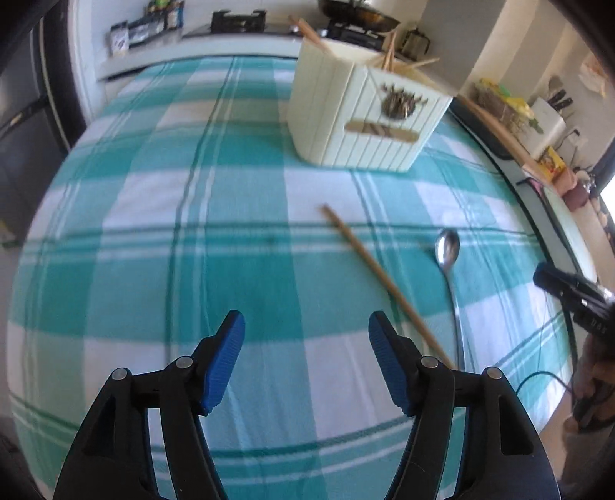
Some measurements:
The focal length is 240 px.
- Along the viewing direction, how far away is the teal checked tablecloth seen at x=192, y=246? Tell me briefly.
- 17.5 cm.
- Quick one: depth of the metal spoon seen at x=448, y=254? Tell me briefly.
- Looks like 21.3 cm.
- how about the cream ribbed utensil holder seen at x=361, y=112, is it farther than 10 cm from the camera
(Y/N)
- Y
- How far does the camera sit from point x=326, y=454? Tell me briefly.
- Close to 11.9 cm.
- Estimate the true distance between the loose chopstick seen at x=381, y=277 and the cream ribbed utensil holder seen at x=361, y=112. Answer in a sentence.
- It's about 15.4 cm.
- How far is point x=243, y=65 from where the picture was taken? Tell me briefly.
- 39.1 cm.
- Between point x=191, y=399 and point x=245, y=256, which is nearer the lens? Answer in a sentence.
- It's point x=191, y=399.
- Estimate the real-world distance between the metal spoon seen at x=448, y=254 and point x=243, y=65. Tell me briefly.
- Around 53.8 cm, point to point.
